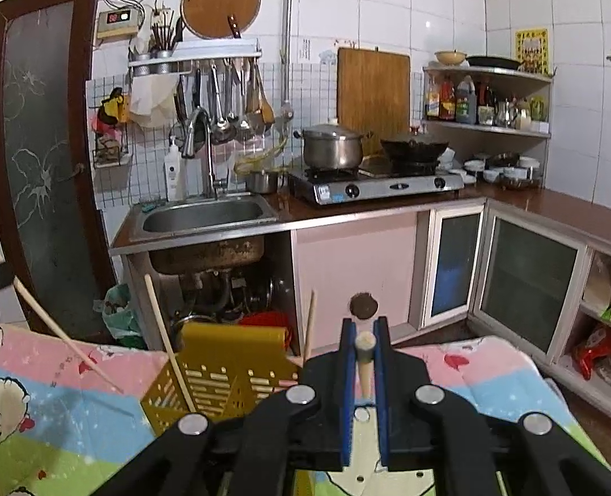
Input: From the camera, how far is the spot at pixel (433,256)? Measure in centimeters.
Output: 142.3 centimeters
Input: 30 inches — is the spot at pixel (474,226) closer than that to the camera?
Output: no
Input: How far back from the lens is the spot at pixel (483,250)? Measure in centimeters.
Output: 148.2 centimeters
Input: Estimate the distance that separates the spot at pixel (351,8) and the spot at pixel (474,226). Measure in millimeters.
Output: 1258 millimeters
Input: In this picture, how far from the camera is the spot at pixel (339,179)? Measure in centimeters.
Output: 131.7 centimeters
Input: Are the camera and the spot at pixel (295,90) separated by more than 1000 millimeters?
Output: yes
